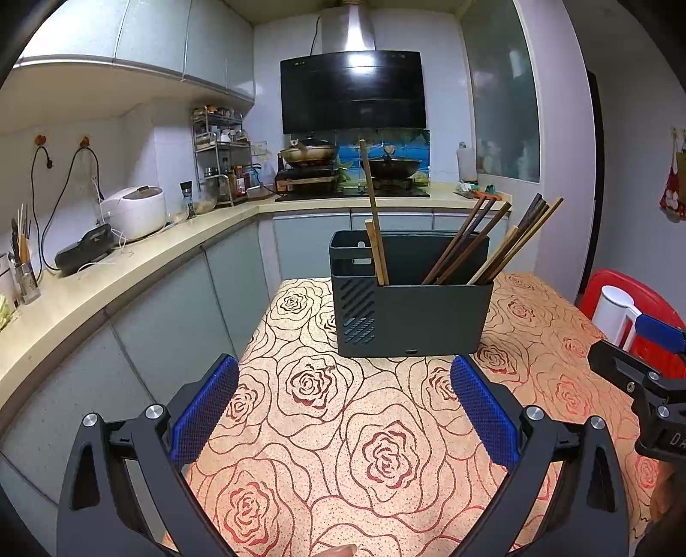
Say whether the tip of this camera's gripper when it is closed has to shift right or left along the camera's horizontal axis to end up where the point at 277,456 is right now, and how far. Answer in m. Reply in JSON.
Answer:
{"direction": "left", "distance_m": 0.067}

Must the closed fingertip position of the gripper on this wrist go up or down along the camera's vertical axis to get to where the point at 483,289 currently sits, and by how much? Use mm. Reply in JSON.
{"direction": "up", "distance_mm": 28}

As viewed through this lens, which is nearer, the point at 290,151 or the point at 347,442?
the point at 347,442

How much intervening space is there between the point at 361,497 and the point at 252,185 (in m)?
1.62

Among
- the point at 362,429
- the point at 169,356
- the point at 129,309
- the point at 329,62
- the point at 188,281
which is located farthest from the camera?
the point at 329,62

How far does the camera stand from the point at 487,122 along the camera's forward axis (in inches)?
44.05

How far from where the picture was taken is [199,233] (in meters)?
0.74

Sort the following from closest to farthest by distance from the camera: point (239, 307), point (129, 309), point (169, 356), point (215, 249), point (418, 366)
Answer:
1. point (418, 366)
2. point (129, 309)
3. point (169, 356)
4. point (215, 249)
5. point (239, 307)

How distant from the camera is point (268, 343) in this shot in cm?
41.0

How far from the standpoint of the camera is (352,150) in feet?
4.94

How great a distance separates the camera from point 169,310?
619 millimetres

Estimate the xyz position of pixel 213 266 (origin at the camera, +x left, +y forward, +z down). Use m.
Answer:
(0.453, 0.852, -0.064)

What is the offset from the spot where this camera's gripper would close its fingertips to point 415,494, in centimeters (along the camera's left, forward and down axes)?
(-6.7, 4.9, 15.8)

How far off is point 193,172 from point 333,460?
4.778 feet

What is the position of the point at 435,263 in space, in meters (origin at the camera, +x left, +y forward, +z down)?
(-0.125, 0.339, -0.029)

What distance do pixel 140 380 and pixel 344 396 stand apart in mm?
539

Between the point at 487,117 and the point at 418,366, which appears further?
the point at 487,117

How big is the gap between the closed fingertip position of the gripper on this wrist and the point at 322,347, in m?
0.27

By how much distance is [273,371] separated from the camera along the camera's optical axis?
1.146ft

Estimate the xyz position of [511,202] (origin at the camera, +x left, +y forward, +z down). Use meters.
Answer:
(-0.780, 0.999, -0.380)

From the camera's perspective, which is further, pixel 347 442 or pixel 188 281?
pixel 188 281

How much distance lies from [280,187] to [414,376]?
1.51 metres

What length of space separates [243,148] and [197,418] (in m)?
1.75

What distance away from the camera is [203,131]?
1.10 meters

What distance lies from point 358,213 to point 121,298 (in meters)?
0.96

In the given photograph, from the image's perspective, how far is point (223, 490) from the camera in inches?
7.14

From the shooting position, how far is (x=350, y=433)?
0.831ft
